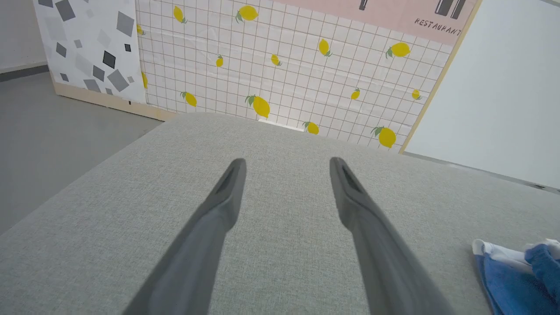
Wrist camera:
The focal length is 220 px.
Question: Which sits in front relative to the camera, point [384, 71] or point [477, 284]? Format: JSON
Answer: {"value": "point [477, 284]"}

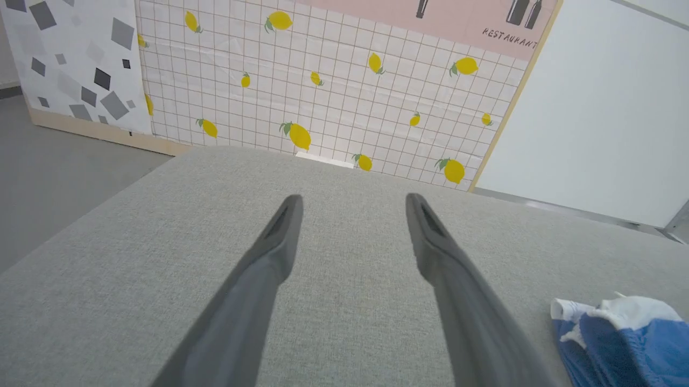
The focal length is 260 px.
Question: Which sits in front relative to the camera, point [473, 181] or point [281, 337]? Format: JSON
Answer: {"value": "point [281, 337]"}

